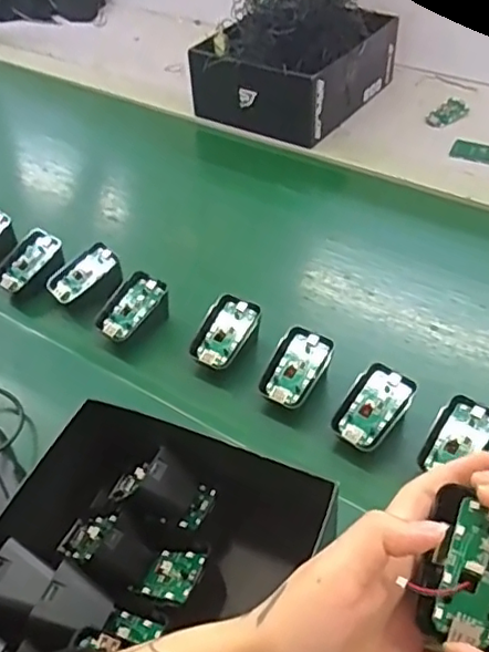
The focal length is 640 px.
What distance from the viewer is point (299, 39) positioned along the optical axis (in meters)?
0.786

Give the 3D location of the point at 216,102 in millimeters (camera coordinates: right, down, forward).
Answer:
(-37, -294, 860)

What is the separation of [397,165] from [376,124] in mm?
117

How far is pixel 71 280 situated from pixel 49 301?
3.0 centimetres

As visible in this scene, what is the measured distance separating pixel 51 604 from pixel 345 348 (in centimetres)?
32.0

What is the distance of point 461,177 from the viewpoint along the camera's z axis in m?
0.744

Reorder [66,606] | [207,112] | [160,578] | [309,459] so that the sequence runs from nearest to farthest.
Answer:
[66,606]
[160,578]
[309,459]
[207,112]

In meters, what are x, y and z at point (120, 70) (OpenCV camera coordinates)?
(-0.200, -0.410, 1.054)

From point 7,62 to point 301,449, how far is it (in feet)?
2.857

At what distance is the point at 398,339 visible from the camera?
0.582 m

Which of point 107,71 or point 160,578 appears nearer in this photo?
point 160,578

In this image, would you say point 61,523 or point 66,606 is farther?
point 61,523

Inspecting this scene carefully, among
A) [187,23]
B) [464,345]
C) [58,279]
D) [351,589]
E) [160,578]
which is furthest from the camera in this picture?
[187,23]

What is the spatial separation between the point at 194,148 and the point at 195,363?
1.574 ft

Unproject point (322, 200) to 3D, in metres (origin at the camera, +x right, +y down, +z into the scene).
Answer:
(0.106, -0.170, 0.881)

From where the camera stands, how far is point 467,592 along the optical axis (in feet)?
0.934

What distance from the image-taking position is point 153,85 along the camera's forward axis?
1.027m

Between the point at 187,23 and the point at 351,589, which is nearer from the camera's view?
the point at 351,589

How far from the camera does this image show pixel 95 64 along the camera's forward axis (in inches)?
41.76

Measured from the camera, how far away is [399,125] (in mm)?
854

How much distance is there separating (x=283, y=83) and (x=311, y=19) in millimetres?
84

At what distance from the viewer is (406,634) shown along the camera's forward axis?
29.6cm

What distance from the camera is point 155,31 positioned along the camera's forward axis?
1.157m
